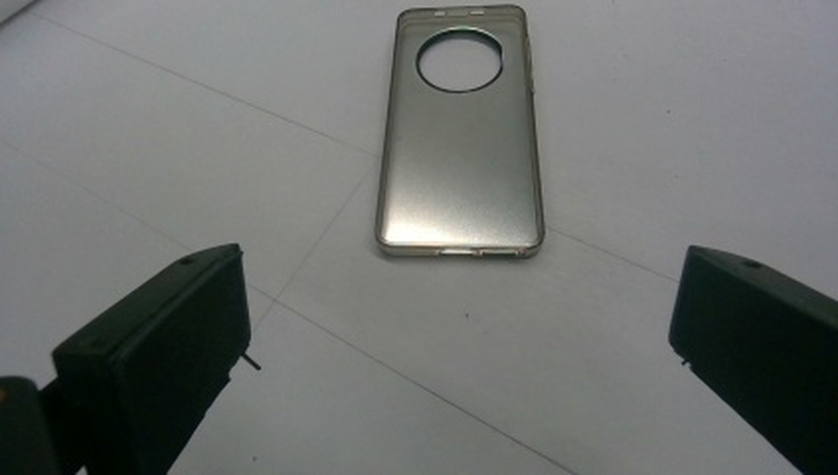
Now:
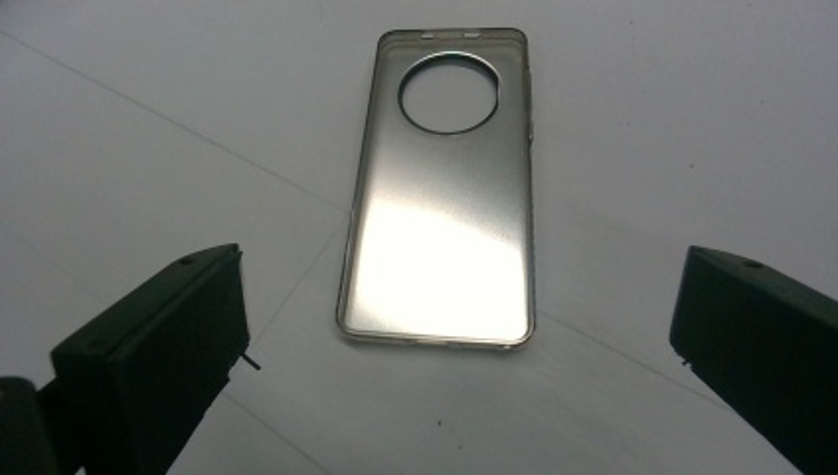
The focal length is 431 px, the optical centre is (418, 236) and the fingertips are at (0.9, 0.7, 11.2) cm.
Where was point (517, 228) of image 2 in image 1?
[525, 163]
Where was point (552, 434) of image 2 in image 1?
[562, 319]
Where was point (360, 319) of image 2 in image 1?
[396, 233]
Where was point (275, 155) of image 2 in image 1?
[311, 114]
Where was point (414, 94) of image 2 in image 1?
[429, 61]
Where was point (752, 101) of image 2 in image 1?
[717, 61]
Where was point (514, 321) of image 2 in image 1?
[526, 231]
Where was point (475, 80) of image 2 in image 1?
[481, 49]
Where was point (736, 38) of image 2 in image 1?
[702, 12]
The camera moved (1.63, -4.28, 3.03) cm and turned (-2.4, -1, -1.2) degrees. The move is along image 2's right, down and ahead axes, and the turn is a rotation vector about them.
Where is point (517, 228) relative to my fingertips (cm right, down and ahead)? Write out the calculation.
Same point in image 1: (525, 163)
Lens distortion: small
Corrected for the turn = (525, 163) rotated by (2.4, 1, 1.2) degrees = (536, 146)
Disparity in y = 146 - 228 = -82 px
Pixels from centre = 146 - 236 = -90 px
Depth = (focal length * move down - pixels from centre * move ahead) / disparity = (431 * (-4.28) - (-90) * 3.03) / (-82) = (-1844.68 - (-272.7)) / (-82) = -1571.98 / (-82) = 19.2 cm
Right of the camera = (x - centre x) * depth / focal length = (517 - 418) * 19.2 / 431 = 4.4 cm
Down from the camera = (y - centre y) * depth / focal length = (228 - 236) * 19.2 / 431 = -0.4 cm
Offset = (right, down, depth) - fingertips = (4.4, -0.4, 19.2) - (0.9, 0.7, 11.2) = (3.5, -1.1, 8.0) cm
Is that point where the fingertips would close? no
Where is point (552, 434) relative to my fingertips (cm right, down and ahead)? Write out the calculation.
Same point in image 1: (562, 319)
Lens distortion: small
Corrected for the turn = (562, 319) rotated by (2.4, 1, 1.2) degrees = (568, 304)
Disparity in y = 304 - 434 = -130 px
Pixels from centre = 304 - 236 = 68 px
Depth = (focal length * move down - pixels from centre * move ahead) / disparity = (431 * (-4.28) - 68 * 3.03) / (-130) = (-1844.68 - 206.04) / (-130) = -2050.72 / (-130) = 15.8 cm
Right of the camera = (x - centre x) * depth / focal length = (552 - 418) * 15.8 / 431 = 4.9 cm
Down from the camera = (y - centre y) * depth / focal length = (434 - 236) * 15.8 / 431 = 7.3 cm
Offset = (right, down, depth) - fingertips = (4.9, 7.3, 15.8) - (0.9, 0.7, 11.2) = (4.0, 6.6, 4.6) cm
Is that point where the fingertips would close? no
